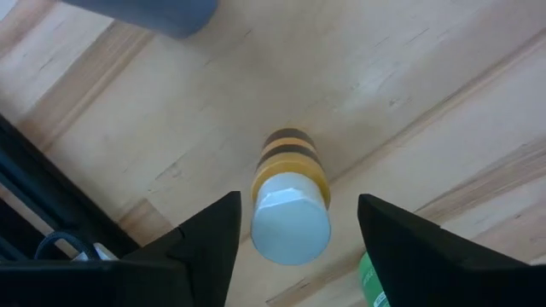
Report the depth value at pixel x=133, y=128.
0.185 metres.
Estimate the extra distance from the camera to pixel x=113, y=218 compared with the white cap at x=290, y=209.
0.119 metres.
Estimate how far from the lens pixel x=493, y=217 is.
0.194 metres.
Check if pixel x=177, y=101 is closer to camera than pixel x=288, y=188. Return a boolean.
False
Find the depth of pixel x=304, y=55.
0.167 metres.
